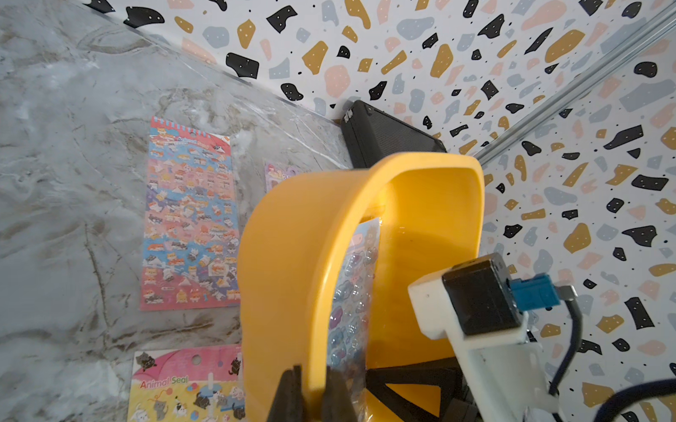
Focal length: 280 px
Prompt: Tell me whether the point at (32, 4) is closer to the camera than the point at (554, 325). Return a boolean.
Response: True

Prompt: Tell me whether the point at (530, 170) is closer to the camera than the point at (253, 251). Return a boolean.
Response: False

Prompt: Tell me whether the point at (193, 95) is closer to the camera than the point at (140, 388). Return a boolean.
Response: False

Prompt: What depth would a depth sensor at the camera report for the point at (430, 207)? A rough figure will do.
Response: 185 millimeters

